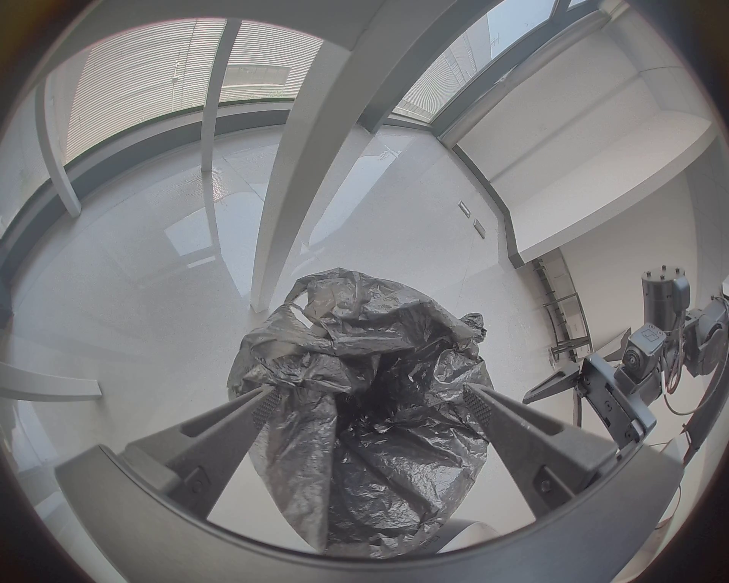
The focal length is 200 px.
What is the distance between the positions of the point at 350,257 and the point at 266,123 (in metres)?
0.575

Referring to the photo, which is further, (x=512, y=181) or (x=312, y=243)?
(x=512, y=181)

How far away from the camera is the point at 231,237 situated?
0.337m

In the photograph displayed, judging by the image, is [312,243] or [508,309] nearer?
[312,243]

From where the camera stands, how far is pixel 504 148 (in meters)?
1.619

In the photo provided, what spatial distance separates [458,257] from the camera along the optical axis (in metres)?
0.820

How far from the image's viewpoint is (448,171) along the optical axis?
1339 mm

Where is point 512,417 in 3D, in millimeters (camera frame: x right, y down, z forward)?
(53, 45, 53)

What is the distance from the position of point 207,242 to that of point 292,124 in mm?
345

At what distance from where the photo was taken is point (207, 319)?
269 millimetres

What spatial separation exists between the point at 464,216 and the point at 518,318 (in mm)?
728

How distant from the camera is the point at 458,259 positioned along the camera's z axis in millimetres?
819

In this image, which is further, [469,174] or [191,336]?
[469,174]

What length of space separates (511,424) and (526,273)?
2252mm

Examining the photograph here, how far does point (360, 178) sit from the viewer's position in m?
0.645

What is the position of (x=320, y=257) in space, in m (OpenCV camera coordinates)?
(-0.102, -0.084, 0.445)

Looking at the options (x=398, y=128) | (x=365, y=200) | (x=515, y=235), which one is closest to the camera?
(x=365, y=200)

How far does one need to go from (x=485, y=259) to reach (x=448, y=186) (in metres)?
0.554

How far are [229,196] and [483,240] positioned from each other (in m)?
1.323

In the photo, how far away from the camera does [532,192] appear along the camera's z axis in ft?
5.682

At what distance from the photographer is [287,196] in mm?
118

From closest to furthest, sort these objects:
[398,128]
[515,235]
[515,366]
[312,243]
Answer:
[312,243] → [515,366] → [398,128] → [515,235]

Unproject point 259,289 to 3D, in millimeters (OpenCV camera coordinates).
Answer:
(-136, -7, 236)
